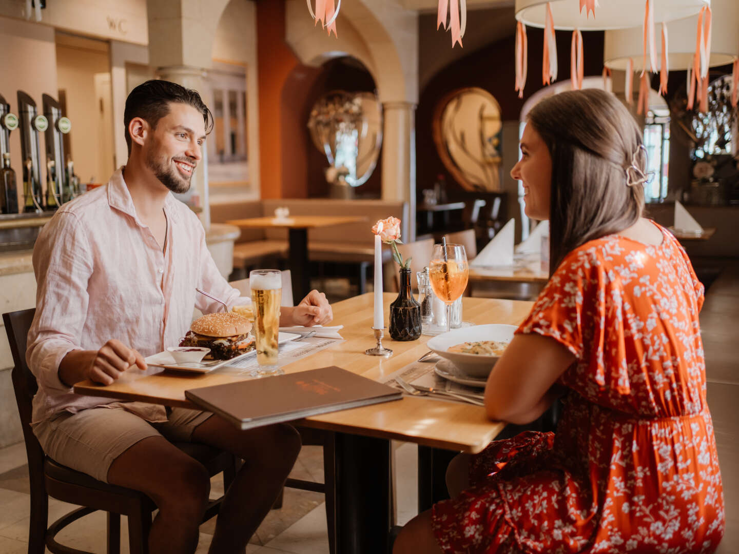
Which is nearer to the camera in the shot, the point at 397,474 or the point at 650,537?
the point at 650,537

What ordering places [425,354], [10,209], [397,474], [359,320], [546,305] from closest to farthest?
[546,305]
[425,354]
[359,320]
[397,474]
[10,209]

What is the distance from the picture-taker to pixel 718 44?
3.55m

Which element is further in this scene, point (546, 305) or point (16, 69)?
point (16, 69)

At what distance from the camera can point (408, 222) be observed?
26.3ft

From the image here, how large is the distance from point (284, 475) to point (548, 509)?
74 centimetres

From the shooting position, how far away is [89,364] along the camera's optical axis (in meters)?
1.46

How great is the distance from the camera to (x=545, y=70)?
3.15 metres

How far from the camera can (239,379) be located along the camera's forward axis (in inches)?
56.5

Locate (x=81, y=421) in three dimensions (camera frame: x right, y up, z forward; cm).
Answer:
(-65, -33, 161)

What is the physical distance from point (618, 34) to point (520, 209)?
20.6 feet

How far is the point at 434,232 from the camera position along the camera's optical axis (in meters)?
9.78

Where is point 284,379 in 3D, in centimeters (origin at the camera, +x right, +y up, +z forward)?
(-16, -20, 137)

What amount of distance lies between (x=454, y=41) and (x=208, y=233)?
289 centimetres

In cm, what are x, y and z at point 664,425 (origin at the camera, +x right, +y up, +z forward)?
(50, -25, 120)

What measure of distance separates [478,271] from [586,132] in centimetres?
233

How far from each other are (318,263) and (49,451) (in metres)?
5.78

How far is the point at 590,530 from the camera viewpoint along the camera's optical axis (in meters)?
1.18

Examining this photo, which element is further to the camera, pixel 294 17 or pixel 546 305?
pixel 294 17

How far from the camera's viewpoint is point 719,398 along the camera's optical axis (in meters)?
2.26

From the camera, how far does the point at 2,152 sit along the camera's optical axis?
12.0 feet

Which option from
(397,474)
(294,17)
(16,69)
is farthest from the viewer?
(294,17)

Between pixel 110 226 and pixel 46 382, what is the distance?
16.1 inches
